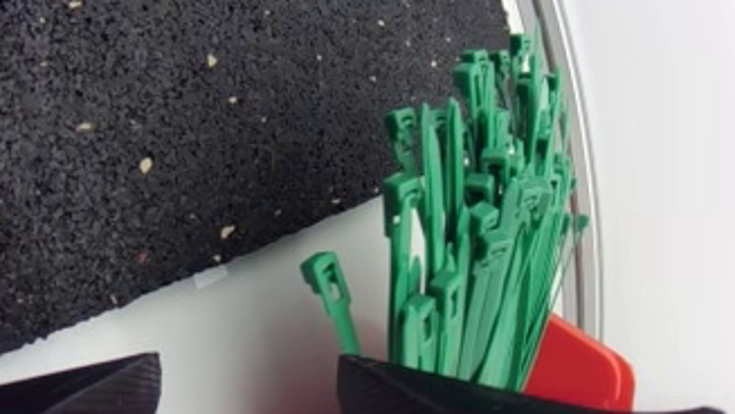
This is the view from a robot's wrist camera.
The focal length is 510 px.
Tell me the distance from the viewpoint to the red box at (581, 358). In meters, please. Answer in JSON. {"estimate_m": 0.222}
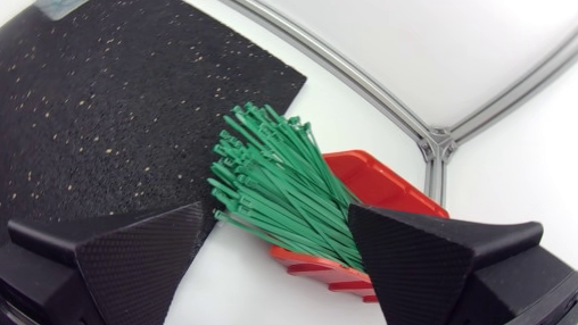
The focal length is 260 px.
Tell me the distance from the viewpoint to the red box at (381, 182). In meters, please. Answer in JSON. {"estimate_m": 0.322}
